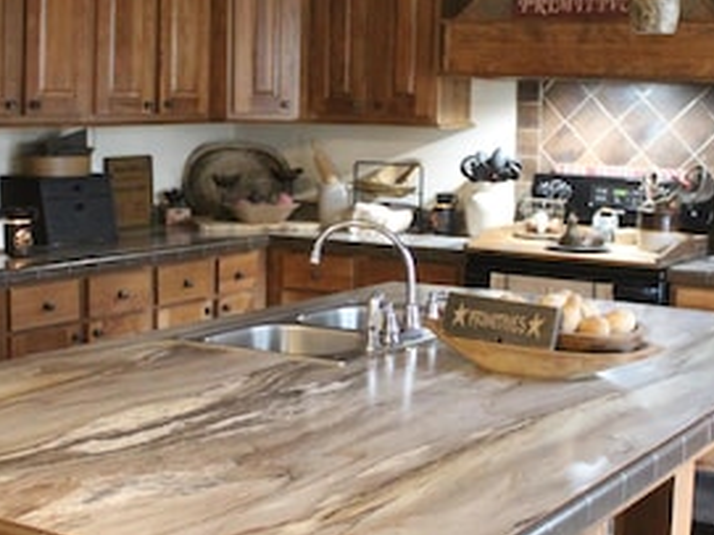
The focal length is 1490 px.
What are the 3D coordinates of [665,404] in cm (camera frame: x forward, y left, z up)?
(295, -60, -27)

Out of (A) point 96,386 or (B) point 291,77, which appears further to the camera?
(B) point 291,77

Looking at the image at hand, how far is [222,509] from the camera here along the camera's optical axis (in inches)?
84.7

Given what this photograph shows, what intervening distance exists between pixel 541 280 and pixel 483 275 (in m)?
0.24

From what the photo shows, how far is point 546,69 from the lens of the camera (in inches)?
225

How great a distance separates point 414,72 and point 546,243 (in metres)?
0.99

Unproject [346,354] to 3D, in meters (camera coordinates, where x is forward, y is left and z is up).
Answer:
(3.77, 0.03, -0.22)

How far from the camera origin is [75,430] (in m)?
2.57

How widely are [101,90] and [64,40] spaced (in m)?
0.27

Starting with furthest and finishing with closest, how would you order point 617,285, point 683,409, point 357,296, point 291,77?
point 291,77 → point 617,285 → point 357,296 → point 683,409

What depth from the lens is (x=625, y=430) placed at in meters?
2.71

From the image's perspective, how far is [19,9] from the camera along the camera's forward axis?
5265 millimetres

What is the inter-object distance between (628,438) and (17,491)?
108cm

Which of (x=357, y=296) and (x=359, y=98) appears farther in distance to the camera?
(x=359, y=98)

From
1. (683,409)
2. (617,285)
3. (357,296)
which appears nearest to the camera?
(683,409)

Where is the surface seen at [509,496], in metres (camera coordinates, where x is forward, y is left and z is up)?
(2.27, -0.23, -0.34)

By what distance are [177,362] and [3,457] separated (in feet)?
2.81

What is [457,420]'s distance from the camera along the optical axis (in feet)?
9.10

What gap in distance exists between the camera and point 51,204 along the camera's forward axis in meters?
5.58

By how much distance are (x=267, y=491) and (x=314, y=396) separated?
68cm

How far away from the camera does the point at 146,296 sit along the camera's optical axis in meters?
5.54

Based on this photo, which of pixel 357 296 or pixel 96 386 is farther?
pixel 357 296

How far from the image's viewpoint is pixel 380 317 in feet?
11.6
